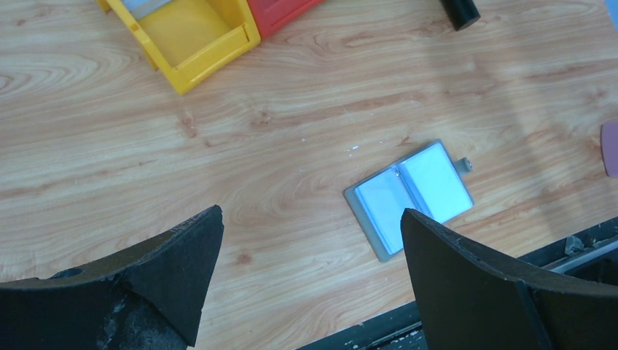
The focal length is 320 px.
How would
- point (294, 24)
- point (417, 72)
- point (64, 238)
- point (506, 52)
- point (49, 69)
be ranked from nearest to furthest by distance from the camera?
1. point (64, 238)
2. point (49, 69)
3. point (294, 24)
4. point (417, 72)
5. point (506, 52)

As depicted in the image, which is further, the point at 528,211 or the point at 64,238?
the point at 528,211

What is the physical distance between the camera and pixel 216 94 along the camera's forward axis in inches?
15.24

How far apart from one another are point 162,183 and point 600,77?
0.734 meters

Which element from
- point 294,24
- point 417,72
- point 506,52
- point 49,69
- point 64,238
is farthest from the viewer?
point 506,52

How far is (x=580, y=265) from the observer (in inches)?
18.51

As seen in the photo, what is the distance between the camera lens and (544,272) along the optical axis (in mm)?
81

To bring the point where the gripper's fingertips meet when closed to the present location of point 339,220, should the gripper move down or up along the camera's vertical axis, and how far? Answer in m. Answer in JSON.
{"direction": "down", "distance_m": 0.036}

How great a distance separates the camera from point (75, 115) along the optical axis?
34.5 centimetres

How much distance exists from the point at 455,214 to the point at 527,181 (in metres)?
0.164

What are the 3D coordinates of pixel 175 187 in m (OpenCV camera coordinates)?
(-0.159, 0.011, 0.358)

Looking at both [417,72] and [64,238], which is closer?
[64,238]

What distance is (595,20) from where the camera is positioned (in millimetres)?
577

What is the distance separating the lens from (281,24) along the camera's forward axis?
39.1 cm

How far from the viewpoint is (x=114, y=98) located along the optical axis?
0.358 meters

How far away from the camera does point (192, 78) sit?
0.351 meters

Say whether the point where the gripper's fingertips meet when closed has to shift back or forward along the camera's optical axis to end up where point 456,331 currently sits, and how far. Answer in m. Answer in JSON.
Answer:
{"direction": "back", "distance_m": 0.055}

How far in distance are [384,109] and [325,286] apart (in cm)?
24.8

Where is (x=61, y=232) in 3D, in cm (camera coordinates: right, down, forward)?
(-26.4, 5.6, 32.4)

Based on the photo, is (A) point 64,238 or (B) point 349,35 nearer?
(A) point 64,238

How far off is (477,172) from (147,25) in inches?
18.99

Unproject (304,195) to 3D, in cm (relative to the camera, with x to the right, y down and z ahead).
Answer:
(-1.2, 2.1, 39.2)

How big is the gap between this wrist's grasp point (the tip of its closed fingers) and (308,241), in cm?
24.1

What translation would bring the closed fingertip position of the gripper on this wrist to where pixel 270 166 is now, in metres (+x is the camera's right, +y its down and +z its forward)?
(-0.054, -0.031, 0.238)

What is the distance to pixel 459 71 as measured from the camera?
0.482 m

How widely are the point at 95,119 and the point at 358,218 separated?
1.072 ft

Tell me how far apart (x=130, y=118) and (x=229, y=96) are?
0.375 ft
